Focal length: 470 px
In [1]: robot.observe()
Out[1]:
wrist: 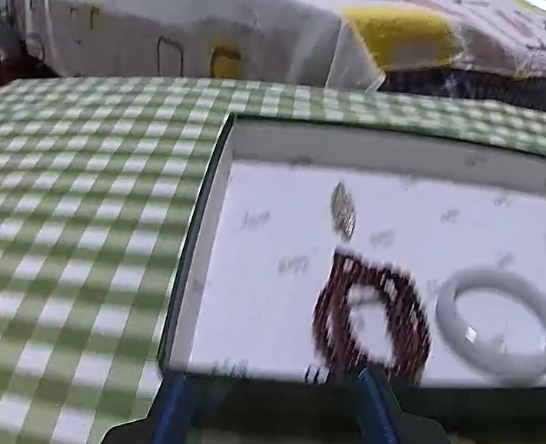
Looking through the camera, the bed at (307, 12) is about 22.4 inches away.
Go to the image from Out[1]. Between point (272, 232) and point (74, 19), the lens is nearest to point (272, 232).
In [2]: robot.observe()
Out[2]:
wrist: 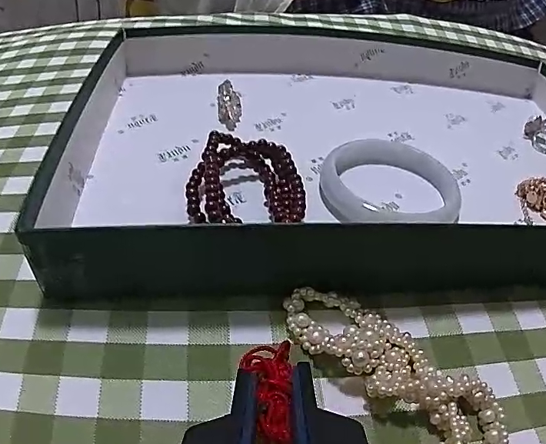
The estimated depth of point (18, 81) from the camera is 12.6 inches.
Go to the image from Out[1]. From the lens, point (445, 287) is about 8.8 inches away.
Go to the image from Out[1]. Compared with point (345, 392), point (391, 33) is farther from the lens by 17.2 inches.
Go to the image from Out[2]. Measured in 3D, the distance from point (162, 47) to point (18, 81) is 4.8 inches.
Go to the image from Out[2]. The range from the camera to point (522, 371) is 6.0 inches.
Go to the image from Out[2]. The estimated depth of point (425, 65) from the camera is 13.1 inches.
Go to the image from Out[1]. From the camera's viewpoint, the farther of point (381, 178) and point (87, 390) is point (381, 178).
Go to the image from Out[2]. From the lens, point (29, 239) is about 5.6 inches away.
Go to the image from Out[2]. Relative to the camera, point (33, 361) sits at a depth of 5.7 inches.
